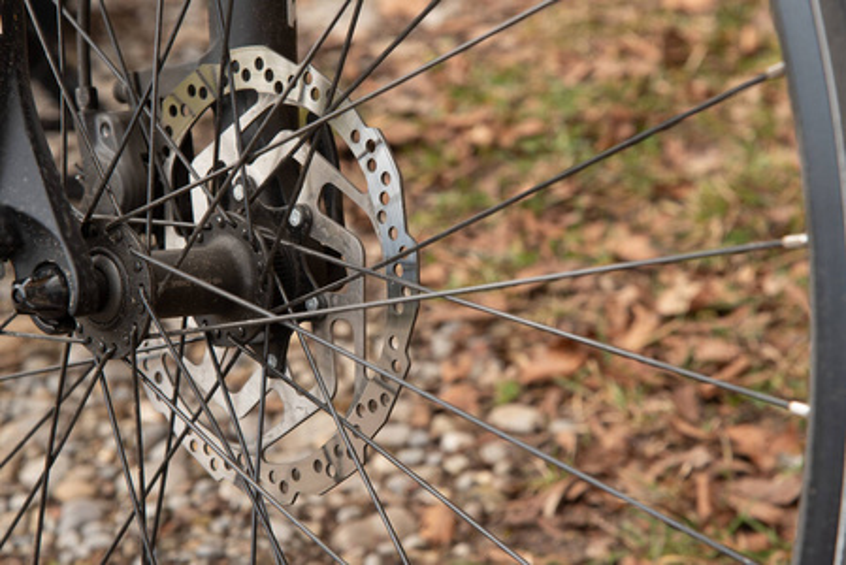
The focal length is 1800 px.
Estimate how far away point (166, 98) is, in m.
0.755
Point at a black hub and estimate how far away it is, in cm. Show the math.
Location: (117, 292)
Endpoints: (115, 356), (119, 226)
Size in the image = √((119 - 115)² + (356 - 226)²) = 130 px
True size ≈ 5.0 cm
Depth = focal length × true size / size in the image = 1800 × 5.0 / 130 = 69.2 cm
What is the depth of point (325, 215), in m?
0.733
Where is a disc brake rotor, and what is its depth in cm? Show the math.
Location: (332, 326)
Endpoints: (283, 59), (306, 492)
Size in the image = √((306 - 283)² + (492 - 59)²) = 434 px
True size ≈ 17.8 cm
Depth = focal length × true size / size in the image = 1800 × 17.8 / 434 = 73.8 cm
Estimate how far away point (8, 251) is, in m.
0.701
